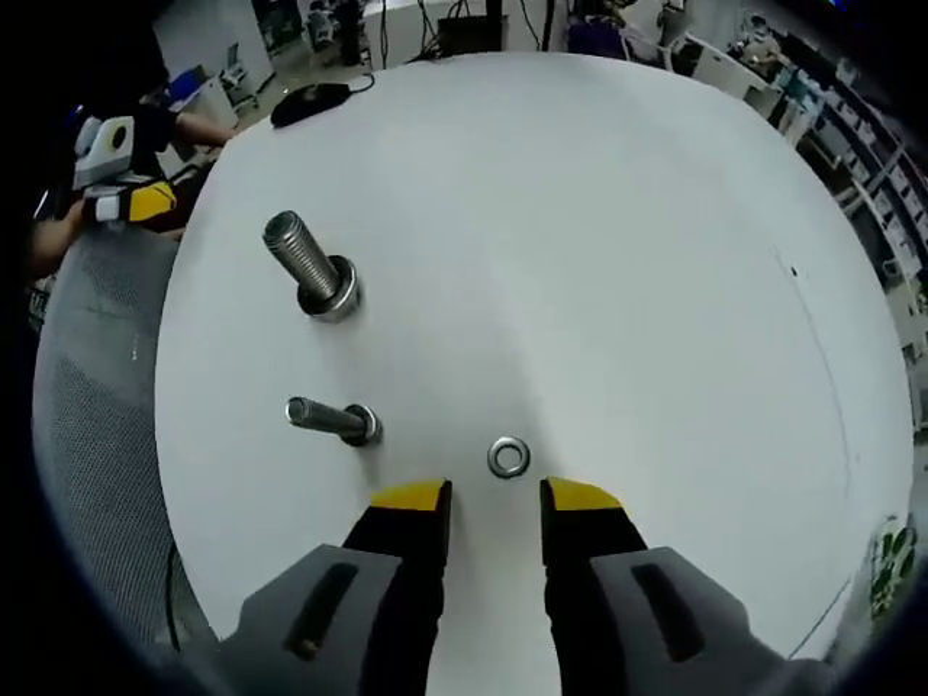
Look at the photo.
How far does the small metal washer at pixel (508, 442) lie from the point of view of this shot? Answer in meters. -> ~0.133 m
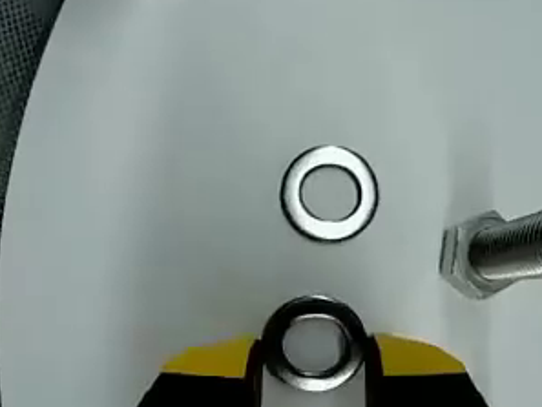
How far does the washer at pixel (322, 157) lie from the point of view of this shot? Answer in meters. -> ~0.144 m
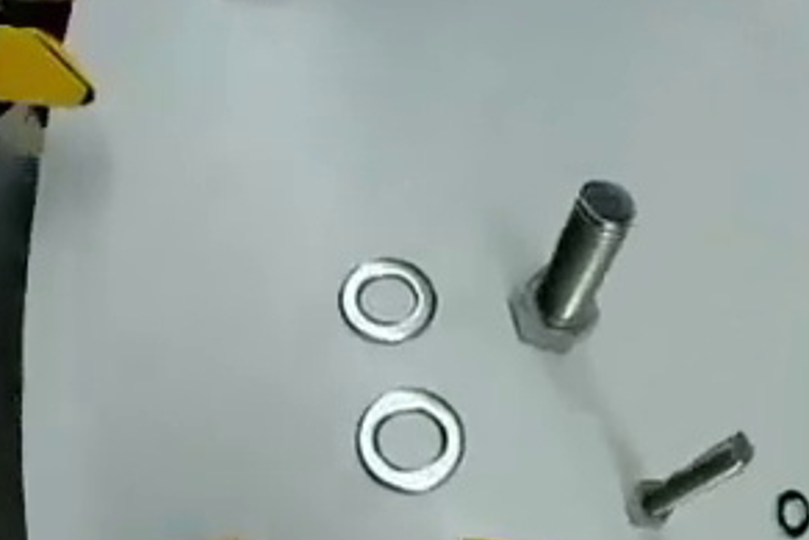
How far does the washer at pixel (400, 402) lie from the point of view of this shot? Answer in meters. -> ~0.193 m
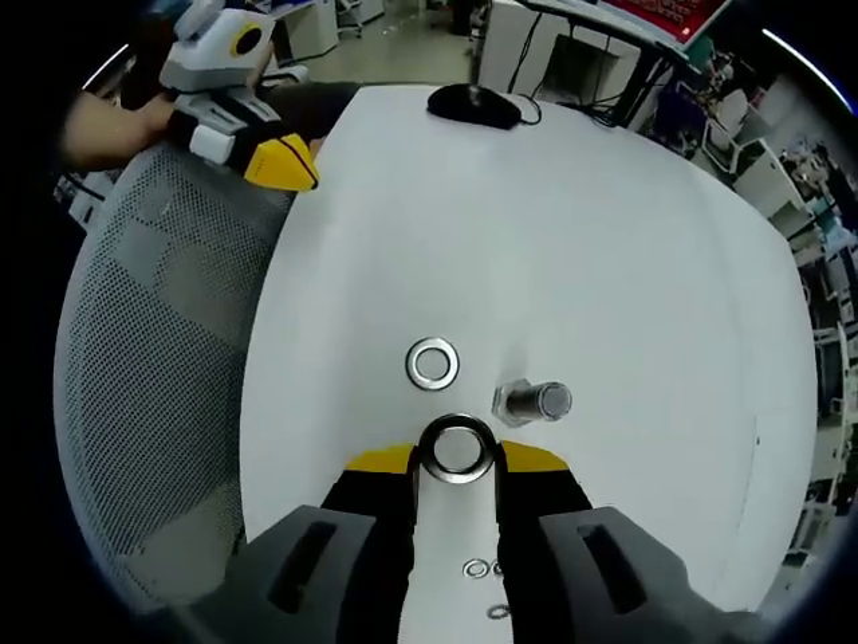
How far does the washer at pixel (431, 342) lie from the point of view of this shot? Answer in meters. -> ~0.192 m
